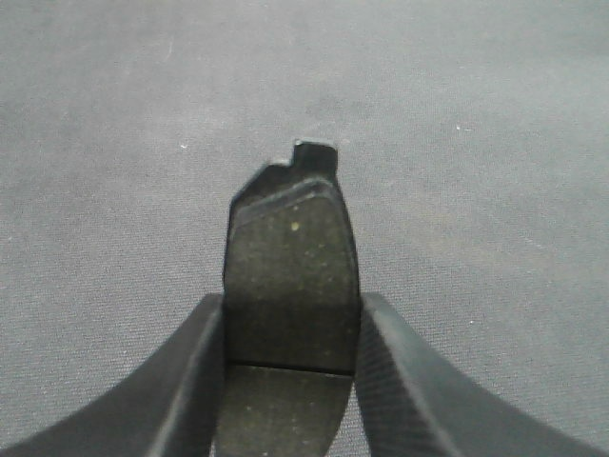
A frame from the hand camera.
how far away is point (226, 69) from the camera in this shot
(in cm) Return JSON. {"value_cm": 53.6}
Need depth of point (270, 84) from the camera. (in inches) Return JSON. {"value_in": 20.4}
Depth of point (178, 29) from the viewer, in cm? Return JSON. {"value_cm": 59.2}
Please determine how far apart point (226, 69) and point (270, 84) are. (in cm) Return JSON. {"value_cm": 5.8}
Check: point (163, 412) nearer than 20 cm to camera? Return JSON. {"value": true}
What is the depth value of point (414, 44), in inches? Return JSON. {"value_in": 23.4}
